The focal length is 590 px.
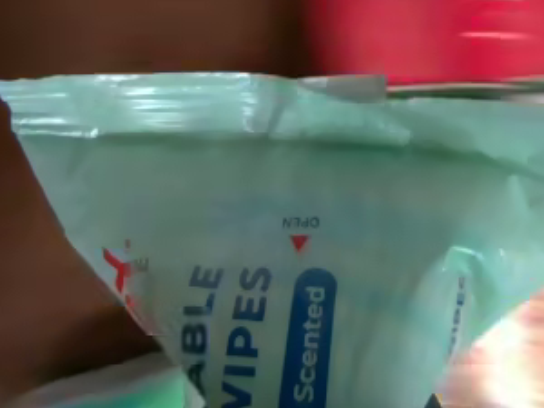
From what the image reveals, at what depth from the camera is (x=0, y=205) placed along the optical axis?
22.9 centimetres

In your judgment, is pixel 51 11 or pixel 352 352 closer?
pixel 352 352

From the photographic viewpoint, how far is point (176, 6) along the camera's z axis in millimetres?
215

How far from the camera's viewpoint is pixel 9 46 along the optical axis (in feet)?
0.724

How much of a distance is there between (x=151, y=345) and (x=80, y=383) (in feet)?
0.100

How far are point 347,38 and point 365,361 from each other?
15.6 cm

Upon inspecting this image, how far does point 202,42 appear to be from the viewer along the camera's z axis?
217mm

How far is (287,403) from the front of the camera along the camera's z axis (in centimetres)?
6.9

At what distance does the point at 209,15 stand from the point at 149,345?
12.6cm

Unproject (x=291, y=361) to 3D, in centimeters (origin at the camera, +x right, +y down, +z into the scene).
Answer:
(0.2, 1.8, 6.8)

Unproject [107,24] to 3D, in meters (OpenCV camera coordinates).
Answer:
(-0.059, -0.066, 0.218)

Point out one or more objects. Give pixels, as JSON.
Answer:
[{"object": "wipes pack", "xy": [327, 260]}]

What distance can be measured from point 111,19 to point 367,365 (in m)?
0.187

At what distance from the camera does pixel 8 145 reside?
0.226m

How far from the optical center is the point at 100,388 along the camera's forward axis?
23.4 cm

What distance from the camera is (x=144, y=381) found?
0.755ft
